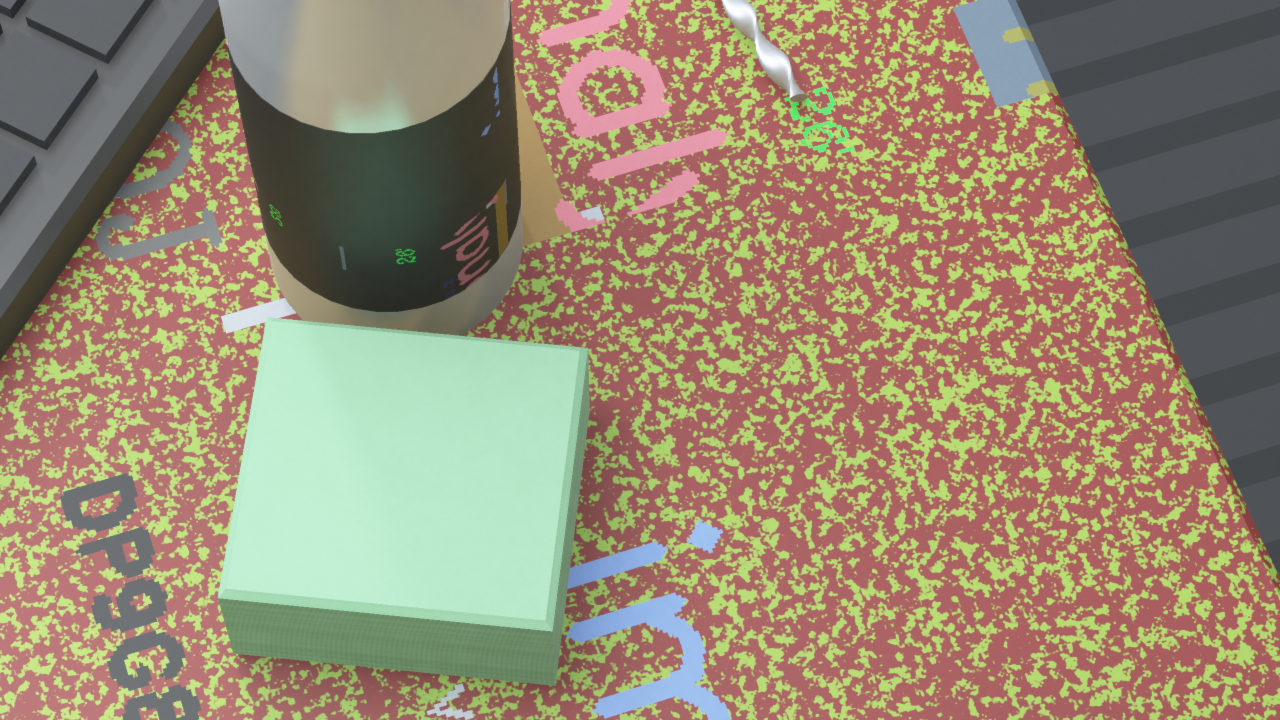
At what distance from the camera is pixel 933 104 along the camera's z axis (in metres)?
0.58

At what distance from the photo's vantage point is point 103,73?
1.852ft

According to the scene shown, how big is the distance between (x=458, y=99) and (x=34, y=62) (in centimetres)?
10.1

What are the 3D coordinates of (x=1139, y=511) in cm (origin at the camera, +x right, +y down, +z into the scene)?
(8.1, 2.5, 54.5)

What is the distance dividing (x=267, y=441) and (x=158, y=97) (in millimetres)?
76

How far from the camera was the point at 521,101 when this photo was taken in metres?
0.58

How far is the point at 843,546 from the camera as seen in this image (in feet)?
1.78

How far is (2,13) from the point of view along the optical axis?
0.57 meters

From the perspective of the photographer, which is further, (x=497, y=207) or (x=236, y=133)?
(x=236, y=133)

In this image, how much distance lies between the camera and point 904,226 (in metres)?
0.57

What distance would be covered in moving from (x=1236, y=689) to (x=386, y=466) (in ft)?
0.45

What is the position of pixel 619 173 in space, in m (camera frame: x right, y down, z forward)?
(-0.003, -0.032, 0.572)

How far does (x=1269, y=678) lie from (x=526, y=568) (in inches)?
4.72

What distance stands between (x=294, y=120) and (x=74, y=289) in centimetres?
8.4

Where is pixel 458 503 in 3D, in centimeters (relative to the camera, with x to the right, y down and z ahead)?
(-2.8, 2.2, 51.7)

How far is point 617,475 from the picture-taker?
0.55 meters

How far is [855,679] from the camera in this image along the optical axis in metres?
0.53

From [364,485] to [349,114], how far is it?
6.3 centimetres

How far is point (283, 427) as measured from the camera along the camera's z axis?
1.715 feet

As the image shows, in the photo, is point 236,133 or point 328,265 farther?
point 236,133
